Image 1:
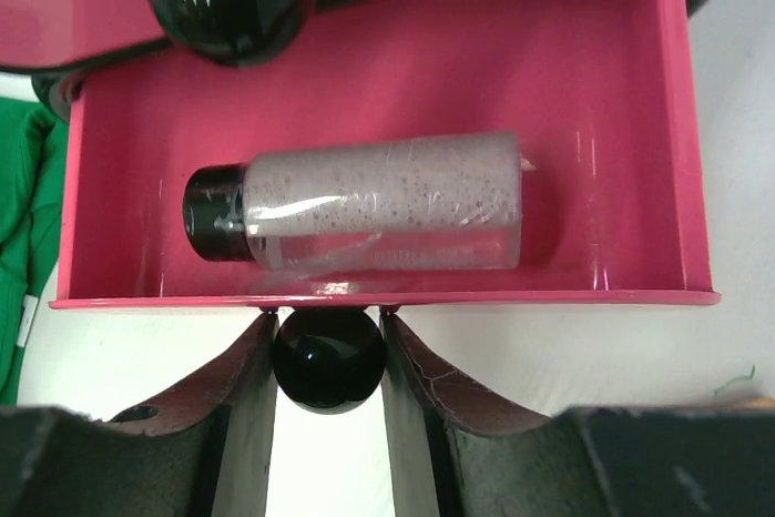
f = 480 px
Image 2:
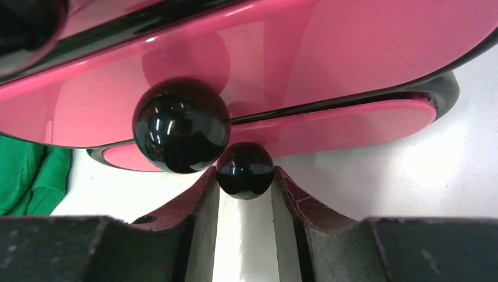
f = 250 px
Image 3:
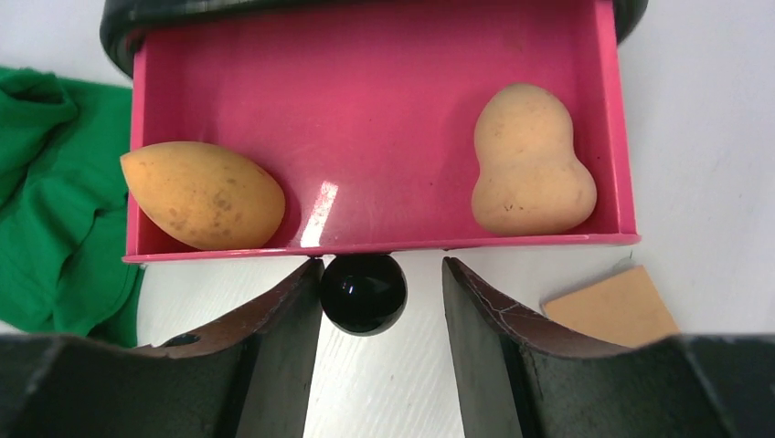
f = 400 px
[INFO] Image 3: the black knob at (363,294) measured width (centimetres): 2.8
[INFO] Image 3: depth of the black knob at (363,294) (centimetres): 12.1
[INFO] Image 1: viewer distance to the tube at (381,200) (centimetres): 11.1
